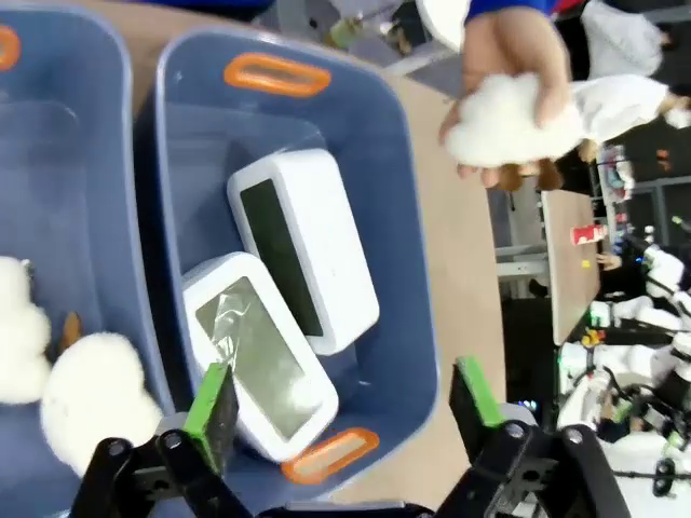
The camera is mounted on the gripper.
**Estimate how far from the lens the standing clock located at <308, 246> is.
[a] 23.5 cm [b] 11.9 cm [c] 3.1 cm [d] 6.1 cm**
[a] 23.5 cm

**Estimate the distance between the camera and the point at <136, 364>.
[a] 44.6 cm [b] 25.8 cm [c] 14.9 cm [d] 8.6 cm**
[c] 14.9 cm

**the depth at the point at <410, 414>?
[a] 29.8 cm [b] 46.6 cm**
[a] 29.8 cm

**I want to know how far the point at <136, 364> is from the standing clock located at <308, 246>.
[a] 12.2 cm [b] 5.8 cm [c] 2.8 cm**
[a] 12.2 cm

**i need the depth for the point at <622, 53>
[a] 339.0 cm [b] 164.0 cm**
[b] 164.0 cm

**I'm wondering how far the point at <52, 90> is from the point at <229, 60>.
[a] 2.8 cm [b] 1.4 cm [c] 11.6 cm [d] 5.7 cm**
[c] 11.6 cm

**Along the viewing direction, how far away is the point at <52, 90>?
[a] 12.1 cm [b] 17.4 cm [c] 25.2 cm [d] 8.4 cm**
[b] 17.4 cm

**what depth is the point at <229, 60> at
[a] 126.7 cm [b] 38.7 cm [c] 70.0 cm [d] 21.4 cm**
[d] 21.4 cm

